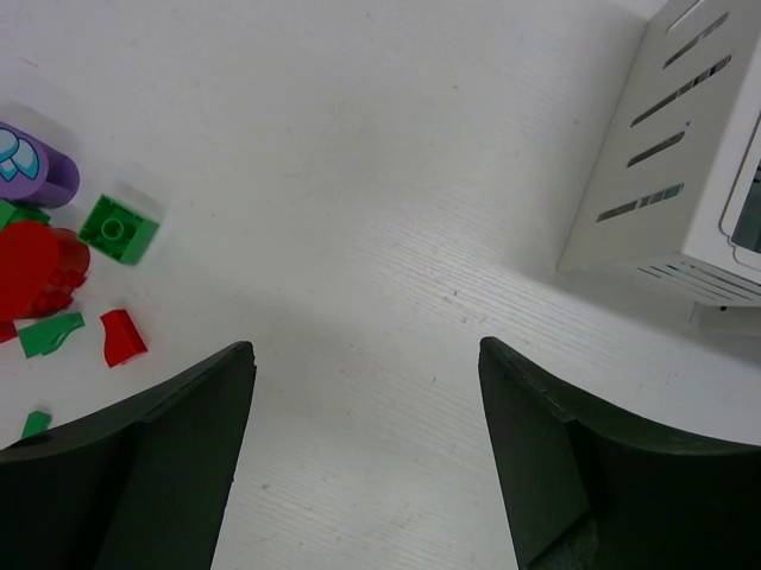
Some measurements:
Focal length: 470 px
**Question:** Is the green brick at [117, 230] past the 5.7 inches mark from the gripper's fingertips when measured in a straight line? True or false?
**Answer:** True.

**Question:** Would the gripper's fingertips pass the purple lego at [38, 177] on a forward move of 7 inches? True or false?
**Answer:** True.

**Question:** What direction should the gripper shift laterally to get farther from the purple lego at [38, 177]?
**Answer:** Right.

